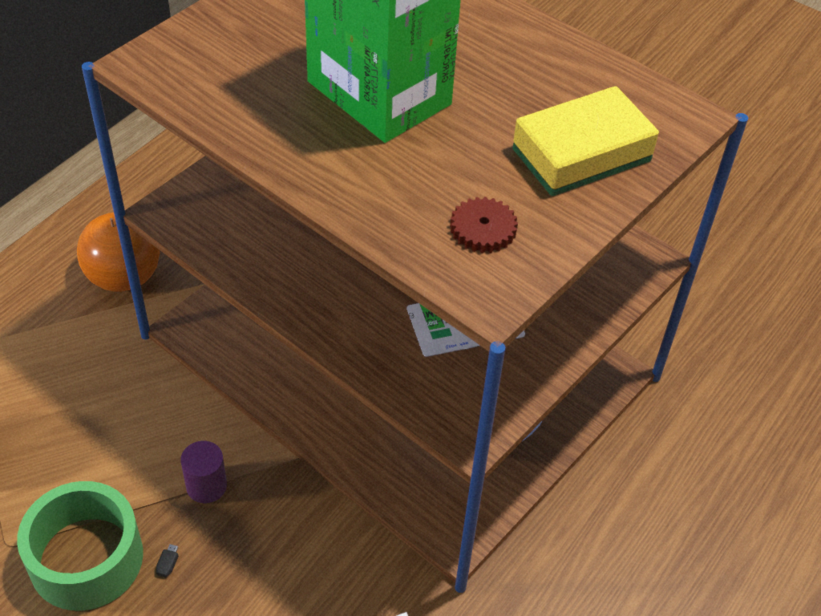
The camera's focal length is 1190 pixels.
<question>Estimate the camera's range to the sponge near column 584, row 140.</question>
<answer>The distance from the camera to the sponge near column 584, row 140 comes out to 0.83 meters.</answer>
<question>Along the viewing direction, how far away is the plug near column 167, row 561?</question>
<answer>Looking through the camera, the plug near column 167, row 561 is about 1.01 meters away.</answer>
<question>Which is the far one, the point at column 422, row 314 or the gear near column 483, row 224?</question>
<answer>Comparing how far the point at column 422, row 314 and the gear near column 483, row 224 are from the camera, the farther is the point at column 422, row 314.</answer>
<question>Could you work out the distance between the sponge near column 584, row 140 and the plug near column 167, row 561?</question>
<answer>Going straight from the sponge near column 584, row 140 to the plug near column 167, row 561 covers 0.50 meters.</answer>
